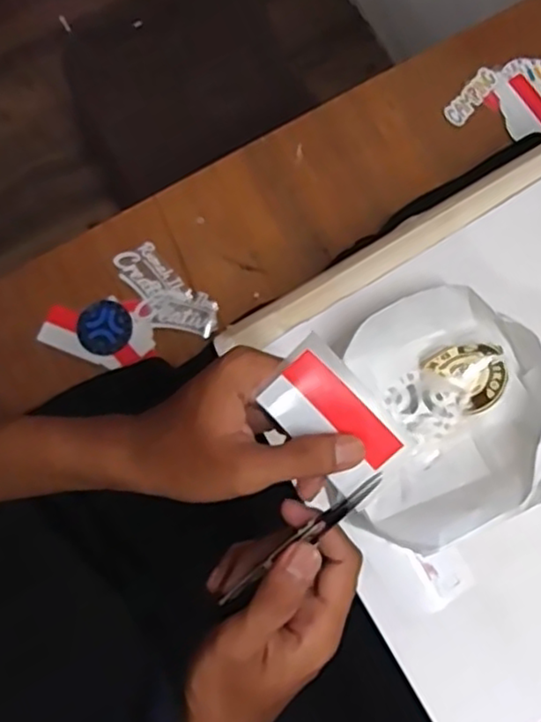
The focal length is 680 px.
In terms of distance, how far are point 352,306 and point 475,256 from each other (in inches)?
4.32

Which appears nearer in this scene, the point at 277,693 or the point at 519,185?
the point at 277,693

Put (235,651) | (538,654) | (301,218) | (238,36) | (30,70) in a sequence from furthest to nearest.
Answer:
1. (30,70)
2. (238,36)
3. (301,218)
4. (538,654)
5. (235,651)

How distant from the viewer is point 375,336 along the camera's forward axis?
0.52 meters

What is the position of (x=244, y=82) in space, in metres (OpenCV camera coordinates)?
(-0.042, -0.447, 1.063)

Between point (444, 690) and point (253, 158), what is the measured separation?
53.8cm

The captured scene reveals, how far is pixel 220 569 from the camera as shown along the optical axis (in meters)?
0.40

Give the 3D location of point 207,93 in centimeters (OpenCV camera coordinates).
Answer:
(-10.2, -43.2, 107.3)

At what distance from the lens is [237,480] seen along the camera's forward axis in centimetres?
34.7

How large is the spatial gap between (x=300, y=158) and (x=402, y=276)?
0.833 feet

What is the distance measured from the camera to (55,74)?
1578 millimetres

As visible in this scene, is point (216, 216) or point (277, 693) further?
point (216, 216)

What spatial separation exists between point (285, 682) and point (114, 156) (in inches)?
39.64

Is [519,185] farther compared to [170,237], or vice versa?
[170,237]

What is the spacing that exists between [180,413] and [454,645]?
12.10 inches

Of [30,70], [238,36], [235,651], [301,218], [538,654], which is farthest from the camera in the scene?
[30,70]

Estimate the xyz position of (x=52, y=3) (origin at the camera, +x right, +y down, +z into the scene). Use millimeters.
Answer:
(-540, -884, 1632)

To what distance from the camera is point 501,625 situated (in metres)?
0.52

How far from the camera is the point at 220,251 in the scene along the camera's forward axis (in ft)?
2.41

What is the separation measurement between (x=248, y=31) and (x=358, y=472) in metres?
0.87

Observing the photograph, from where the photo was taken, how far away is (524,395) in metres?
0.53

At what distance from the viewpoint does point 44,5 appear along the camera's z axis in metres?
1.62

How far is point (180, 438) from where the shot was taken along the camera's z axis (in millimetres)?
364
